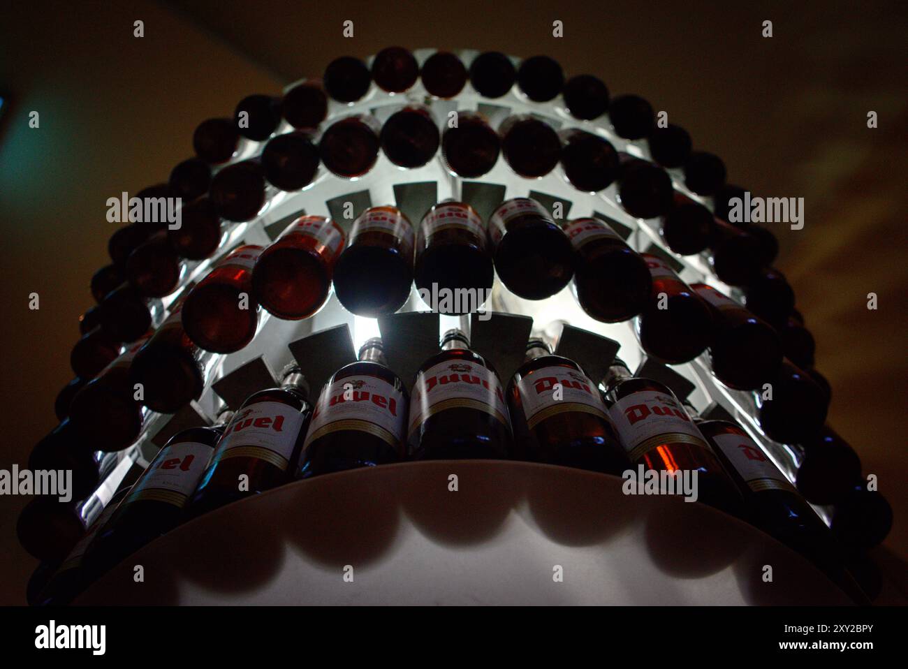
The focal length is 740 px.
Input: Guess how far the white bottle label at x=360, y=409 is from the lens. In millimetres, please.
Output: Depth: 532 millimetres.
